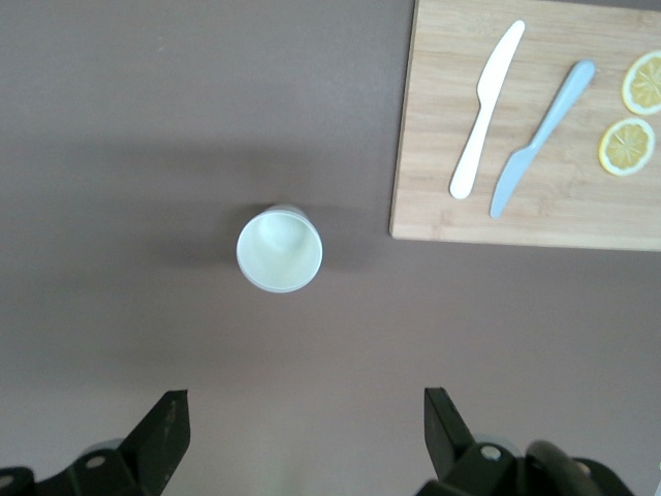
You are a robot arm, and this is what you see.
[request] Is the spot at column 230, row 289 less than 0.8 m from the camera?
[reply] yes
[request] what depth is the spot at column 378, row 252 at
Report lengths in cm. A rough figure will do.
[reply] 45 cm
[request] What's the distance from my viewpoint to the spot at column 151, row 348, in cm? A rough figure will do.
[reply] 46 cm
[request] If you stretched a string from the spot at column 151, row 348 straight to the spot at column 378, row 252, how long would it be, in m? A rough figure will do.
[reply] 0.29 m
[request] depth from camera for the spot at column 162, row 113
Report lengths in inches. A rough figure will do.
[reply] 15 in
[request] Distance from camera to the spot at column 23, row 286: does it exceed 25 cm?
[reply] yes
